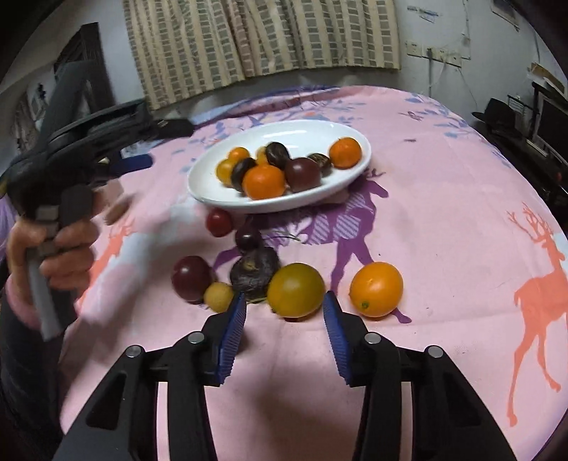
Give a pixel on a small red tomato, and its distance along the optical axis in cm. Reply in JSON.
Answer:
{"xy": [219, 222], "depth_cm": 22.2}

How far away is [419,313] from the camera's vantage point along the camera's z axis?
133 millimetres

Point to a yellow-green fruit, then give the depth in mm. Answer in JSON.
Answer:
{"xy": [295, 295], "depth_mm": 139}

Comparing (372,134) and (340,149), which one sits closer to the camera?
(340,149)

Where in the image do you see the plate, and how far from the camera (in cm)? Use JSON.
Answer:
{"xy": [320, 129], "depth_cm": 33.5}

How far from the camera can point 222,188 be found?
0.28 m

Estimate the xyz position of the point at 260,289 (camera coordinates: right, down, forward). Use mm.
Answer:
(-19, 36, 159)

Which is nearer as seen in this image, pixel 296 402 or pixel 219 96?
pixel 296 402

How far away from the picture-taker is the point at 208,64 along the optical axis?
776 mm

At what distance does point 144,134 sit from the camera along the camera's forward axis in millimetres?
117

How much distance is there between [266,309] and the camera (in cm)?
16.4

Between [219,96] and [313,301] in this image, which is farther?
[219,96]

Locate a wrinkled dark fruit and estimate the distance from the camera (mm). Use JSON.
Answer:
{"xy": [254, 271], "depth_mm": 166}

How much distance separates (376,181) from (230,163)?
0.609ft

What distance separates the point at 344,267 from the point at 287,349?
0.08m

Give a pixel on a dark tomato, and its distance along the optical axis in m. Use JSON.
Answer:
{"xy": [302, 174], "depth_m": 0.218}

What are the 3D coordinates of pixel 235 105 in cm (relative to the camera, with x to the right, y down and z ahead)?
(-14.5, -39.1, 53.1)

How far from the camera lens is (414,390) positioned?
5.8cm

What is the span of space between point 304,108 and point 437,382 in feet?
2.09

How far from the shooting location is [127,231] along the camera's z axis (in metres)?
0.28

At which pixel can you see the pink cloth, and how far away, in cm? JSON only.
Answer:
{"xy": [444, 220], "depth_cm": 18.5}

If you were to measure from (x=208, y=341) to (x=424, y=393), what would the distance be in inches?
3.29

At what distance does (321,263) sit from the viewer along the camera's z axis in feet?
0.61
